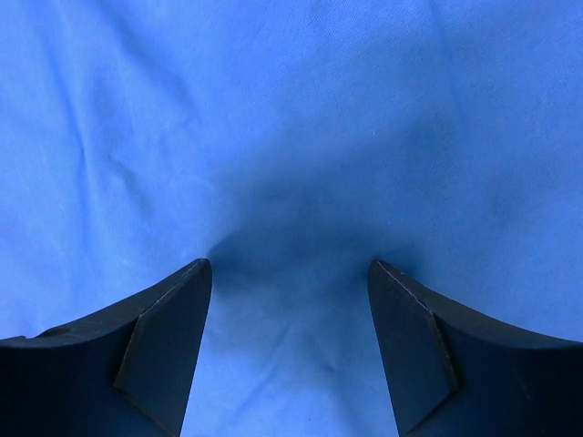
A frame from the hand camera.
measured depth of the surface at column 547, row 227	13.9 cm.
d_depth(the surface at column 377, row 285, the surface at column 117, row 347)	5.8 cm.
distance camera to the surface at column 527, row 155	13.5 cm.
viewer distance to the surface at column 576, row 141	13.3 cm.
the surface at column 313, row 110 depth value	13.8 cm.
